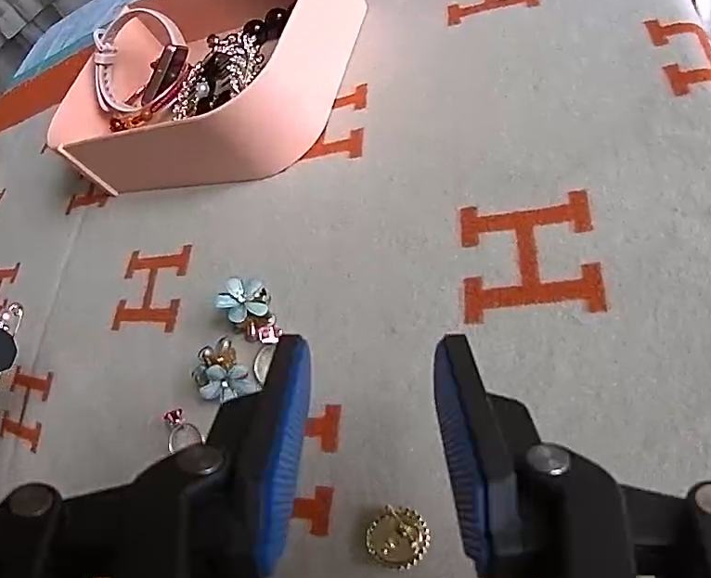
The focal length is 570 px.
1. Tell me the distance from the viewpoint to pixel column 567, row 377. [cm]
15.7 centimetres
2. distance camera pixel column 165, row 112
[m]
0.314 metres
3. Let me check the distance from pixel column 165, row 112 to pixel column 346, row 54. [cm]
12.1 centimetres
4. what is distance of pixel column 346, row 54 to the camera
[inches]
10.4 inches
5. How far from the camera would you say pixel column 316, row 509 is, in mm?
175 millimetres
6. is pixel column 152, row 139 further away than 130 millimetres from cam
yes
